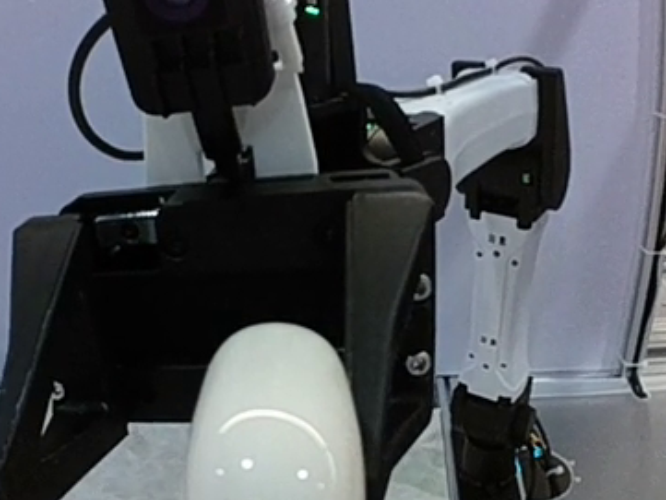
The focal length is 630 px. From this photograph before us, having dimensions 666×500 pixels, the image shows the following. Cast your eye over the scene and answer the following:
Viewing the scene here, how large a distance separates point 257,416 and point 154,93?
10.0 centimetres

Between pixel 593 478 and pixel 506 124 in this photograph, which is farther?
pixel 593 478

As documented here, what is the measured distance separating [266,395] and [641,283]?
0.849 meters

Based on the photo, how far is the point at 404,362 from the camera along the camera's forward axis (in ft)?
0.522

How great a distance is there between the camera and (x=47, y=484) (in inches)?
4.60

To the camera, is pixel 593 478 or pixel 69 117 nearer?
pixel 593 478

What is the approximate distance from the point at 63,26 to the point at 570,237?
2.371 feet

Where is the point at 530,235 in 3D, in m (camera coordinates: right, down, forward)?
(0.171, -0.012, 0.527)

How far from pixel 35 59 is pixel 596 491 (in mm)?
890

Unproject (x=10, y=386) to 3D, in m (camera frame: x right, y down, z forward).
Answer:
(-0.065, 0.028, 0.114)

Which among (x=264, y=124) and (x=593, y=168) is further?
(x=593, y=168)

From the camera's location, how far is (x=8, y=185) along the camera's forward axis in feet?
2.685

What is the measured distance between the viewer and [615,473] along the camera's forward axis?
2.214 ft

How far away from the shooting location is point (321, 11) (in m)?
0.227

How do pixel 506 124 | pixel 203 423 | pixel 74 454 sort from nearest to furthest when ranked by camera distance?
pixel 203 423 < pixel 74 454 < pixel 506 124

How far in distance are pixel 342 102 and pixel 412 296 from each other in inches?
5.71

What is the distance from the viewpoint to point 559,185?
1.667ft

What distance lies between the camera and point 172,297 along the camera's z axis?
167mm

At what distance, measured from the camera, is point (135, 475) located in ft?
2.339

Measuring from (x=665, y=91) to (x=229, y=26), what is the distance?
0.733 m

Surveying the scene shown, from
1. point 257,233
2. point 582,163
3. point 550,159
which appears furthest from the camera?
point 582,163

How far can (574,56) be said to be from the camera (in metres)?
0.708

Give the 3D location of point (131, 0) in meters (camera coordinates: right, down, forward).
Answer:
(-0.044, -0.056, 0.128)
